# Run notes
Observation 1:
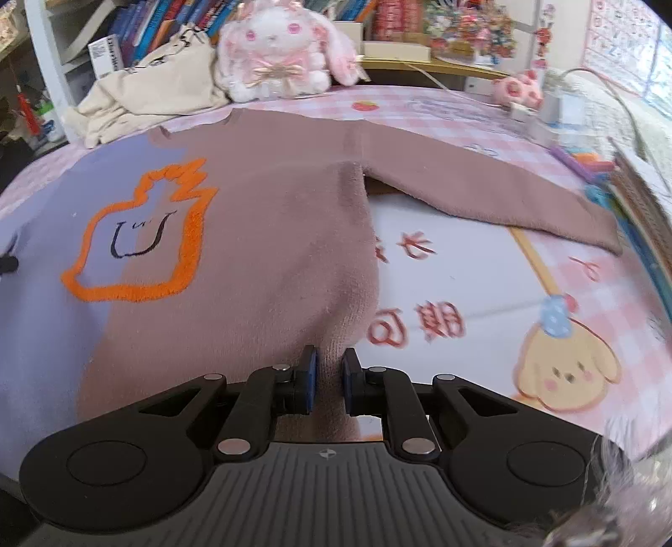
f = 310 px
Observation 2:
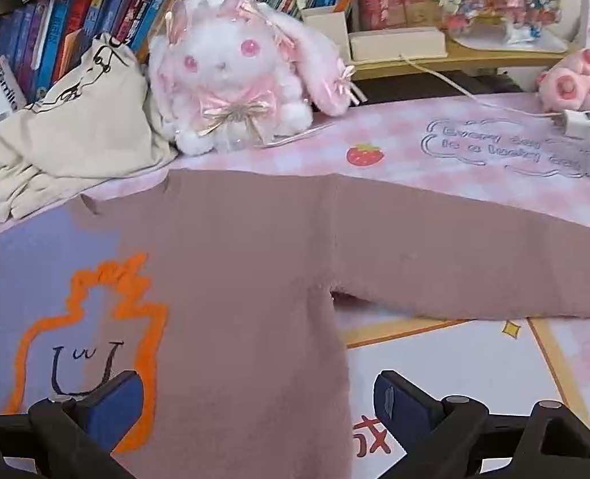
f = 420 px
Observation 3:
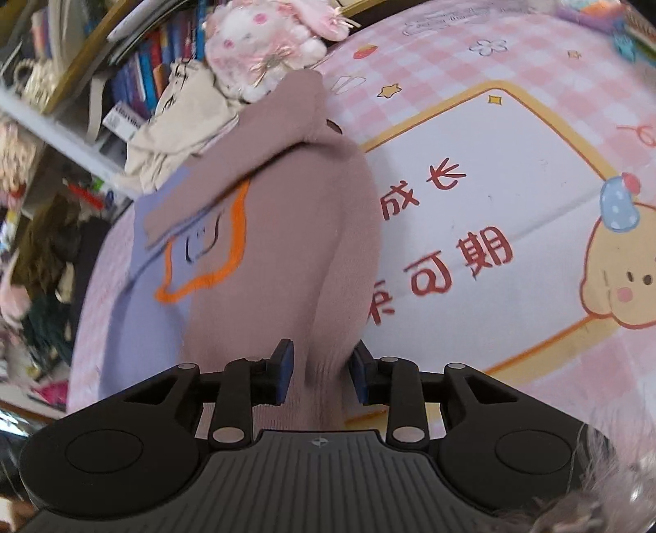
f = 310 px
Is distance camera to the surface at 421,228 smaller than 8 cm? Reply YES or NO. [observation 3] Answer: NO.
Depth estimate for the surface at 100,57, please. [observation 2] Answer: Approximately 46.8 cm.
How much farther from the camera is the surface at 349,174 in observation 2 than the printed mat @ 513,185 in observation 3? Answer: 25.2 cm.
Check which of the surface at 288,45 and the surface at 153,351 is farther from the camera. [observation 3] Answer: The surface at 288,45.
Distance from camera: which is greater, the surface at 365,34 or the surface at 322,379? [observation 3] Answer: The surface at 365,34.
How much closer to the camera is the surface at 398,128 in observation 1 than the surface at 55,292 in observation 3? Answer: 27.0 cm.
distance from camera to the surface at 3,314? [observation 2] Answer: Approximately 32.4 cm.
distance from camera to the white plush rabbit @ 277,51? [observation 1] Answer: Approximately 35.4 cm.
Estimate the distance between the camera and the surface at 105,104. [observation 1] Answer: Approximately 38.5 cm.
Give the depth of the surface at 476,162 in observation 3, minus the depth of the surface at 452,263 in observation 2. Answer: -12.9 cm.
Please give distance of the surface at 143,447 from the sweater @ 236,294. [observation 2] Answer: Approximately 12.7 cm.
